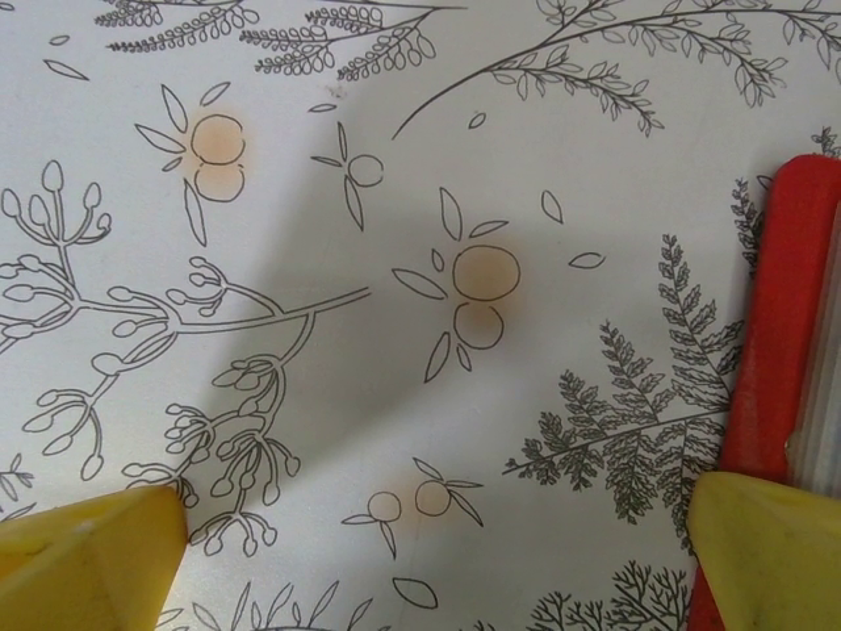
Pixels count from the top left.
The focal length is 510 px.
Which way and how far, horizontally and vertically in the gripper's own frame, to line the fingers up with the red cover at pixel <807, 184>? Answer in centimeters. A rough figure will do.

Shift 7 cm to the right and 5 cm up.

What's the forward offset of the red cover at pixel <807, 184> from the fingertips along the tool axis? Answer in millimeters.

About 26 mm along the axis.

